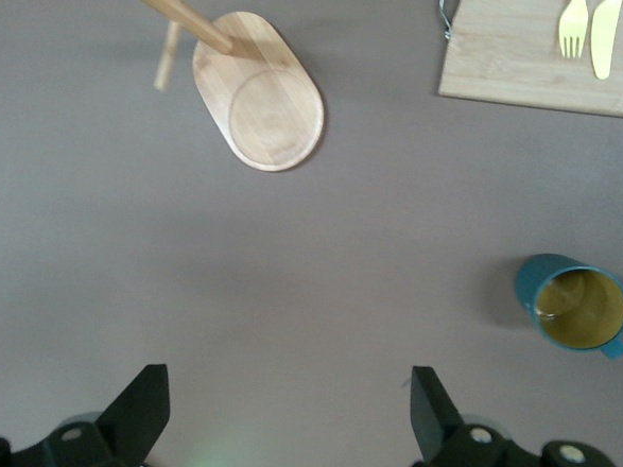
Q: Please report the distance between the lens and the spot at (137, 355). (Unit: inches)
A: Roughly 25.1 inches from the viewpoint.
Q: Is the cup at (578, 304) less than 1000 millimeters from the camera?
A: Yes.
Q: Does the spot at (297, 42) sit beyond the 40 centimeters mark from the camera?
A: Yes.
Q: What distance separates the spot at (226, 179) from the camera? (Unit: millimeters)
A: Looks like 566 millimeters.
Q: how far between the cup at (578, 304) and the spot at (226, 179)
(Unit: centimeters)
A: Close to 45.7 centimeters.
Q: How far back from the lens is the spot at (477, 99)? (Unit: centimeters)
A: About 46.5 centimeters.
